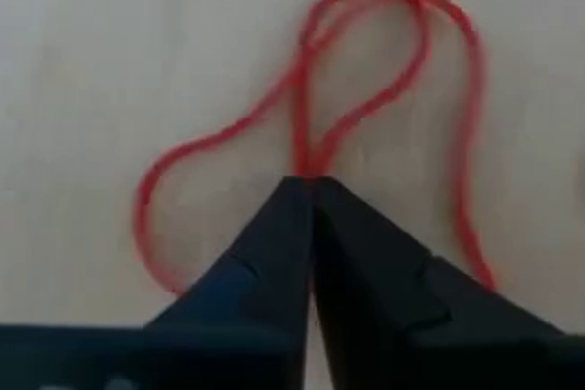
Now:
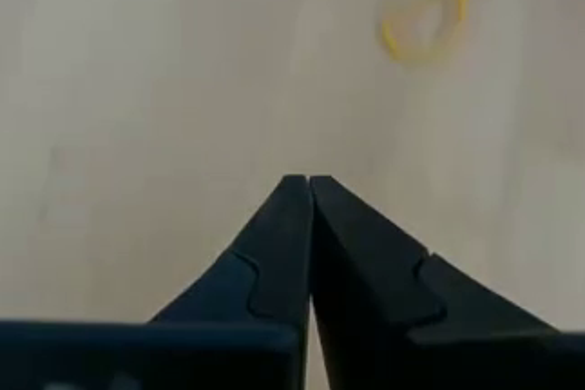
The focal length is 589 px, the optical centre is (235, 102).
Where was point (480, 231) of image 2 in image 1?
out of view
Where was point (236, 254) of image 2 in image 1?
on the gripper
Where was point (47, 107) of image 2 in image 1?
out of view
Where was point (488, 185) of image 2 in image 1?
out of view
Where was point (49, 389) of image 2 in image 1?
on the gripper
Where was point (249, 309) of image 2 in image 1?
on the gripper
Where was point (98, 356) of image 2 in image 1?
on the gripper
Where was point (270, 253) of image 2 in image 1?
on the gripper
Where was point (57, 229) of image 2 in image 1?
out of view
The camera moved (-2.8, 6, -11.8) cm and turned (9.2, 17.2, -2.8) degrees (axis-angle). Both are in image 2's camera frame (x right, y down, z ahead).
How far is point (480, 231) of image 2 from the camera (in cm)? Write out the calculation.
Match in image 1: out of view, so can't triangulate
Depth ≈ 21.9 cm
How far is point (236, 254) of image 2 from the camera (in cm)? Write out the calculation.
Match in image 1: it moves with the camera, so can't triangulate
Depth ≈ 7.3 cm
